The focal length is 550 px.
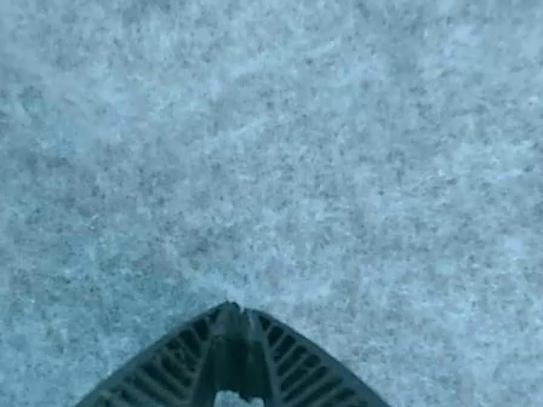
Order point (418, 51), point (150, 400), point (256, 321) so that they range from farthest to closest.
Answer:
point (418, 51), point (256, 321), point (150, 400)

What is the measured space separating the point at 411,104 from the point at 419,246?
0.036 metres

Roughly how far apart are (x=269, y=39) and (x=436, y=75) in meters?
0.044

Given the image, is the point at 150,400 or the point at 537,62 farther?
the point at 537,62

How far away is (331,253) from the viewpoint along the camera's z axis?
0.449 feet

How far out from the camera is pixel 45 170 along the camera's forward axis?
149 mm

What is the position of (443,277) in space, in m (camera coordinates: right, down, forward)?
(0.042, 0.018, 0.133)

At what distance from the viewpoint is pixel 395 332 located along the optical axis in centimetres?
13.3

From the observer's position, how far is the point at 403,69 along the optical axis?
0.141m

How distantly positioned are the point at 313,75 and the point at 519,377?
9.0 centimetres

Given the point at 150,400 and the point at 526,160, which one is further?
the point at 526,160

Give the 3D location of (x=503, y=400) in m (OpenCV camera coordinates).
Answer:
(0.054, 0.046, 0.127)

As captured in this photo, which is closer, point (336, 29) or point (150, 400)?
point (150, 400)

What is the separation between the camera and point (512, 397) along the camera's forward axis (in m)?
0.127

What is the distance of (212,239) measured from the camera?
0.140 m

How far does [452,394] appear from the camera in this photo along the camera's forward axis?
12.9 centimetres

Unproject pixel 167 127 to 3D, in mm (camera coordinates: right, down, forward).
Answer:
(-27, -20, 145)

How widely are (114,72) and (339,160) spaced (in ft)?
0.216

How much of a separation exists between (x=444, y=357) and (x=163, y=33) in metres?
0.111

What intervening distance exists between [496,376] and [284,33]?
101 millimetres

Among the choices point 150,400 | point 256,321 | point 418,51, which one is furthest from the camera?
point 418,51

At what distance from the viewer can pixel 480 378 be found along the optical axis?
5.07 inches

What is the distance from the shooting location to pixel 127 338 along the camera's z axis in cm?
13.9
